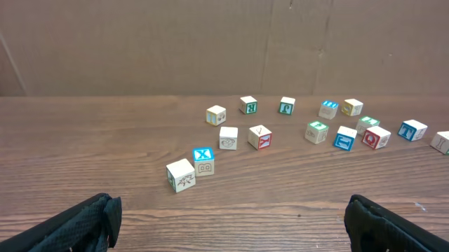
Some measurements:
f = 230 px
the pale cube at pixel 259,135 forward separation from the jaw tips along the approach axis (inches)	11.0
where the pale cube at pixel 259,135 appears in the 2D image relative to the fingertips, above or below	above
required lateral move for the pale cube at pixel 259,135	right
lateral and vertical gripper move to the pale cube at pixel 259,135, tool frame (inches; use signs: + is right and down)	2.4, 4.6
